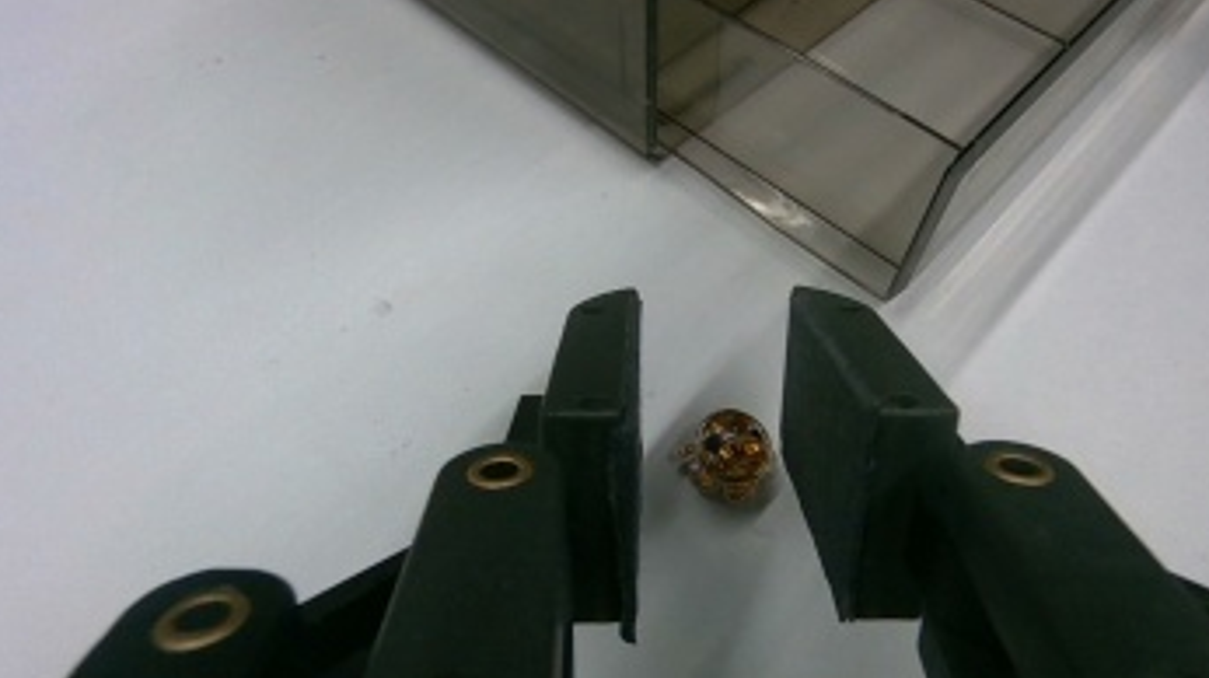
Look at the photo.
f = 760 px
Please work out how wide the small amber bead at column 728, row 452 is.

Roughly 1.3 cm.

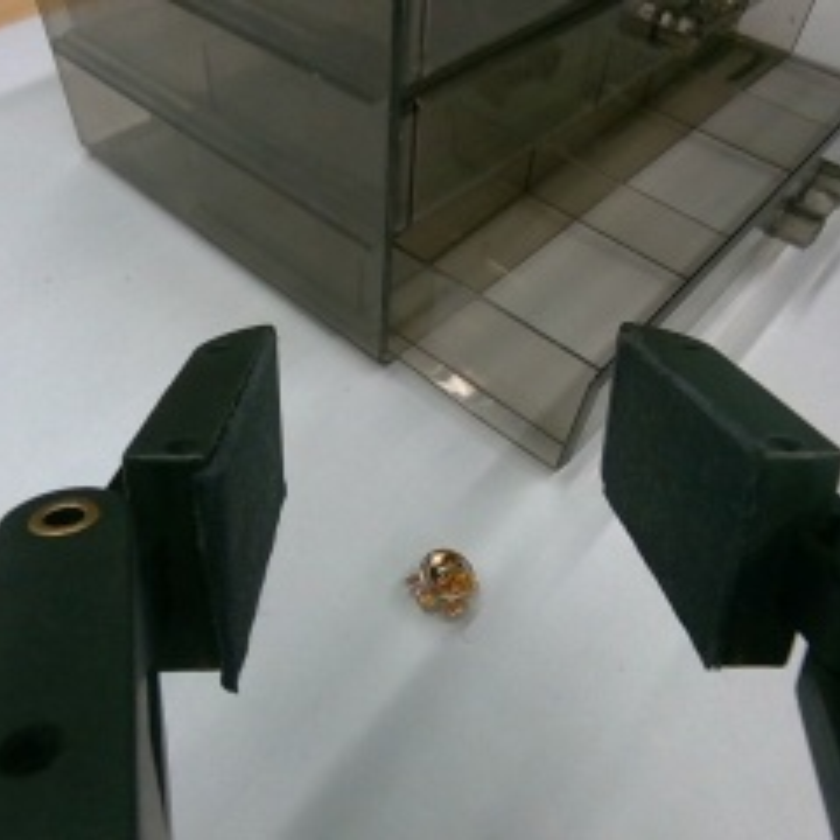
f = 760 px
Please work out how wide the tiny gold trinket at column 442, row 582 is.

Roughly 1.3 cm.

